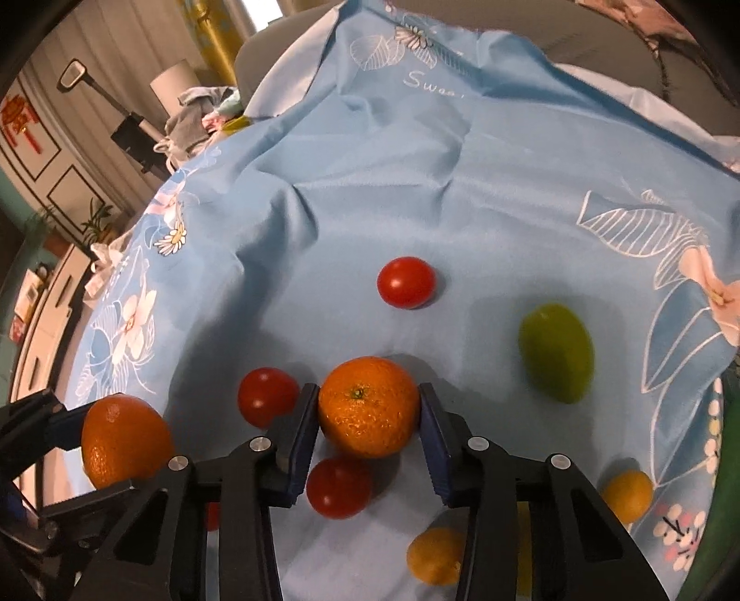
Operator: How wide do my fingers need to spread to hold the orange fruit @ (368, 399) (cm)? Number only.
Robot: 3.8
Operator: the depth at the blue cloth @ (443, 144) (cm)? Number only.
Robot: 17.7
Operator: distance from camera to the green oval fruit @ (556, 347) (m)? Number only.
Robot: 0.095
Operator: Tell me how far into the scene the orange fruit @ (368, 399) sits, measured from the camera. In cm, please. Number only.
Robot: 9.6
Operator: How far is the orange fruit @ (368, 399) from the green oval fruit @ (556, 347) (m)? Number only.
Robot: 0.076
